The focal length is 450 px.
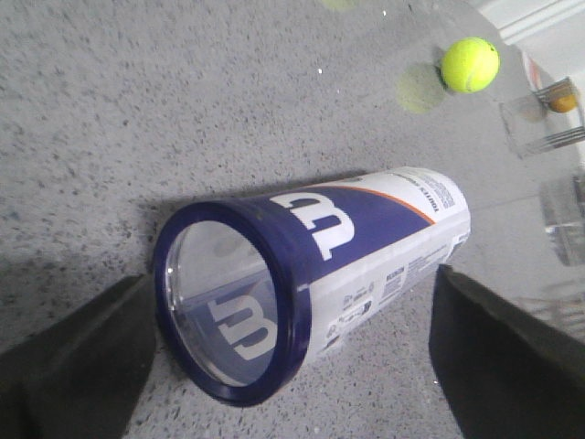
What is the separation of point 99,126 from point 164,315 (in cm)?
8.7

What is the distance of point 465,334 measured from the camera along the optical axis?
0.090 meters

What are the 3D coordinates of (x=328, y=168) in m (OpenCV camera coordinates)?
(0.025, -0.022, 0.322)

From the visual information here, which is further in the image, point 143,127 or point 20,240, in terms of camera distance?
point 143,127

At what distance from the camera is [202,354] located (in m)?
0.181

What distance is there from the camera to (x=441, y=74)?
1.857 ft

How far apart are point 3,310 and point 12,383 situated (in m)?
0.110

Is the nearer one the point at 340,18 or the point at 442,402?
the point at 442,402

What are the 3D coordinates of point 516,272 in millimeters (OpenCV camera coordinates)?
(284, 92, 573)

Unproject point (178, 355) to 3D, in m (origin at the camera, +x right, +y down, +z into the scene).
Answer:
(-0.047, 0.063, 0.183)

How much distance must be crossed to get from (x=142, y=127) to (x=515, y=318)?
183 millimetres

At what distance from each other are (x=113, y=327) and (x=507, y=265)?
1.837 ft

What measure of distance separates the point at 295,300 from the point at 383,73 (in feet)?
1.122

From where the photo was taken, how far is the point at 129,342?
90 millimetres

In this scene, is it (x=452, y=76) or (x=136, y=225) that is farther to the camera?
(x=452, y=76)

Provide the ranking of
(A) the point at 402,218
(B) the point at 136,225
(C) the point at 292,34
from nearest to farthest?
(B) the point at 136,225, (A) the point at 402,218, (C) the point at 292,34

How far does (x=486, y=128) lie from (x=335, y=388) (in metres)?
0.513

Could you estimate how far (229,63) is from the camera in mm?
276

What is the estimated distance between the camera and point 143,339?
9.7 cm

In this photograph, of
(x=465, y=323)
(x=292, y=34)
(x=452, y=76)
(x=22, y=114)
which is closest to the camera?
(x=465, y=323)

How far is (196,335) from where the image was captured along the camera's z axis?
18.8cm

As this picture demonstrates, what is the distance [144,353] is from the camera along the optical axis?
9.8 cm

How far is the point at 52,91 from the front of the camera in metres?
0.187
